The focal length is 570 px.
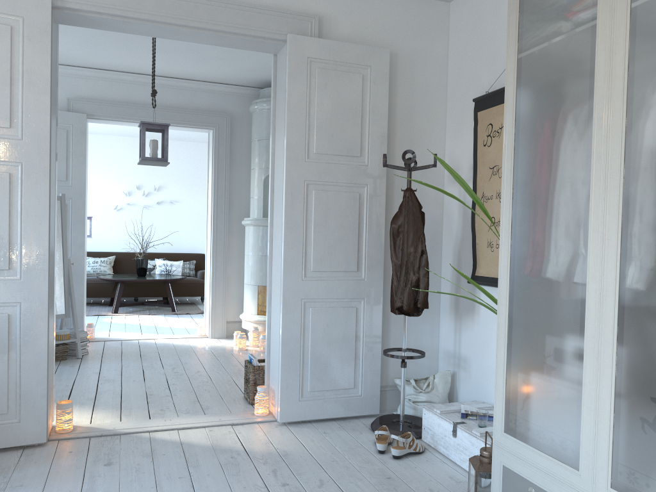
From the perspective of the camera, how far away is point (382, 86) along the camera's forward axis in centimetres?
358

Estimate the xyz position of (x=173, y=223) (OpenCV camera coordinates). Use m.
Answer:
(-2.72, -0.58, 10.04)

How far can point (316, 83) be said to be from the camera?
3.43m

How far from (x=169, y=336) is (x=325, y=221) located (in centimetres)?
349

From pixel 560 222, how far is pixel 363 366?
6.12 ft

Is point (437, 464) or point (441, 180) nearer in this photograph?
point (437, 464)

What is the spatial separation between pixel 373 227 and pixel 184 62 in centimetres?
305

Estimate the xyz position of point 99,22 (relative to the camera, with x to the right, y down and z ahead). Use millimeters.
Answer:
(-1274, -1308, 3170)

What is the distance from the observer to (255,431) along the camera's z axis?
131 inches

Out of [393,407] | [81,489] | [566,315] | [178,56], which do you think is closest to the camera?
[81,489]

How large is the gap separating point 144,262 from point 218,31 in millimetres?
5878

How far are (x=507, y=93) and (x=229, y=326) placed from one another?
4.91 m

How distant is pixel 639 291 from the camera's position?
3551mm

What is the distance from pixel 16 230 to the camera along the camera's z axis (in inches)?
115

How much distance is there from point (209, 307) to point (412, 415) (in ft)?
11.0

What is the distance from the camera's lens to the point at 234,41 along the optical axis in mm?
3435

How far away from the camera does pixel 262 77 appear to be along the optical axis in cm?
593

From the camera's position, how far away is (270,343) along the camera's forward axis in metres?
3.76

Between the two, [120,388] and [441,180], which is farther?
[120,388]

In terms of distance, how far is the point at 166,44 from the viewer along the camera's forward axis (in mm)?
4997

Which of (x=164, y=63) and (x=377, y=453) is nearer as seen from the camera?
(x=377, y=453)

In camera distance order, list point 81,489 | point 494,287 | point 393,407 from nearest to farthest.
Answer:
point 81,489 → point 494,287 → point 393,407

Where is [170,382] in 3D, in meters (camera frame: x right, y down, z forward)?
(-1.21, 0.97, 4.37)
